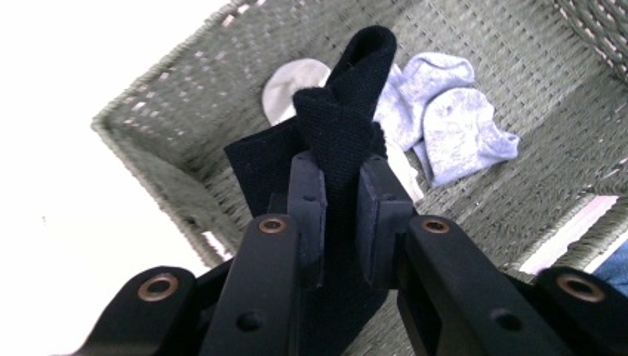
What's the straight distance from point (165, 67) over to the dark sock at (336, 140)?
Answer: 0.153 m
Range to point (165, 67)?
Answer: 0.200 m
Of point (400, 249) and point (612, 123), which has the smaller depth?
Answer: Point (400, 249)
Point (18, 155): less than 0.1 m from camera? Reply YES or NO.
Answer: NO
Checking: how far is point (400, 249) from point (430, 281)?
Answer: 0.020 m
